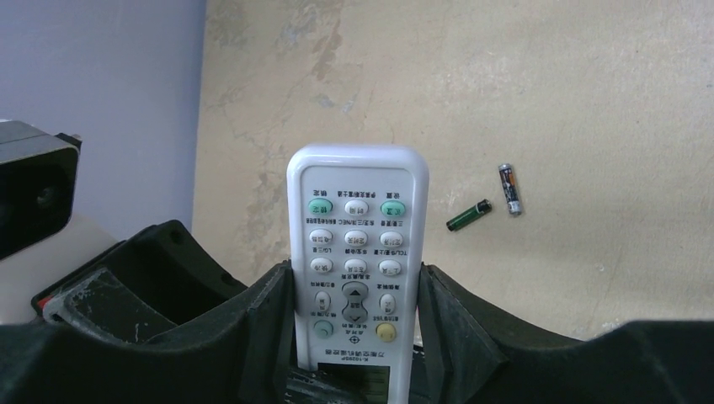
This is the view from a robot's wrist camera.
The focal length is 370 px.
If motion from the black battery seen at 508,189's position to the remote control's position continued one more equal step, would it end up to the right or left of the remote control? Left
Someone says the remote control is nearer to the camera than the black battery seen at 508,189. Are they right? Yes
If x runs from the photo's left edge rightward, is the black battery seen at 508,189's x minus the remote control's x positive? Yes
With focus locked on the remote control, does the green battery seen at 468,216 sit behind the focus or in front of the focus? Behind the focus
